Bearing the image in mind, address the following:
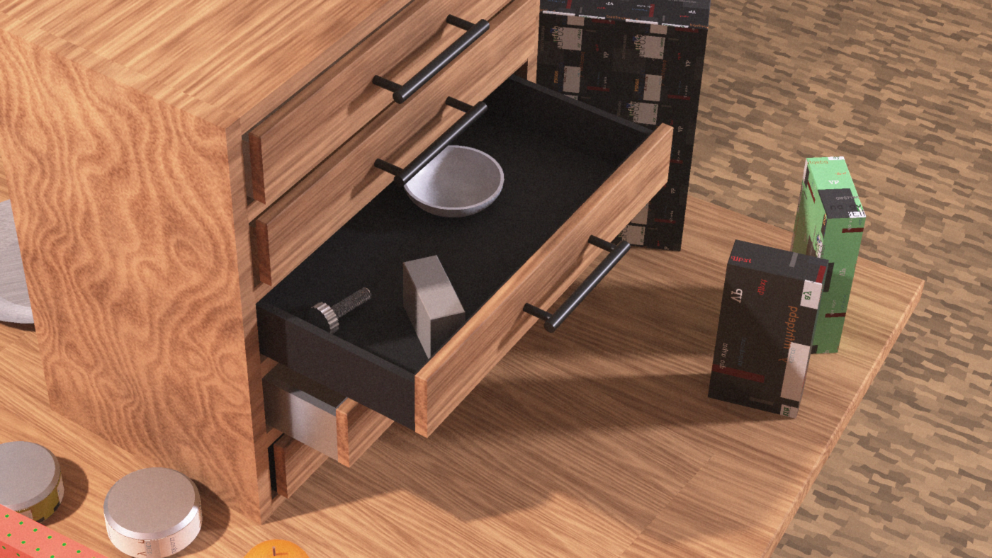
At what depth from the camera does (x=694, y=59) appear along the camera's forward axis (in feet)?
5.924

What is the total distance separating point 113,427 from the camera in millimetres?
1728

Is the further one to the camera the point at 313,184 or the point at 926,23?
the point at 926,23

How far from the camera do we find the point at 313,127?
4.790 feet

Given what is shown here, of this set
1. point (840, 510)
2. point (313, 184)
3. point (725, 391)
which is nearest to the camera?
point (313, 184)

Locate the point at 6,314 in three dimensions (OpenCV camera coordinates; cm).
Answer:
(-48.8, 3.5, 185.0)

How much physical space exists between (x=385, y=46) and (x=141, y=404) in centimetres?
41.6

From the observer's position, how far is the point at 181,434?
1666 millimetres

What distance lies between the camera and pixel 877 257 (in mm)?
3172

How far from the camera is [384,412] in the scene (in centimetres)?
151.8

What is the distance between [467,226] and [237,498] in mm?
323

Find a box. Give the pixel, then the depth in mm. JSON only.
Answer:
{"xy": [431, 302], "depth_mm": 1542}

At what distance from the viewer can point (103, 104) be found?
1.443 metres

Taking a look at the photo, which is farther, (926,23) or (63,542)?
(926,23)

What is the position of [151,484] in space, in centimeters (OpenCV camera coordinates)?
(-30.9, 18.4, 166.4)

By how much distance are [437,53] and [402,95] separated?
0.110m

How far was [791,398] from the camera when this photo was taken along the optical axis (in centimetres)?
177.7

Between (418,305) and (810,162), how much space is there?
0.463 metres
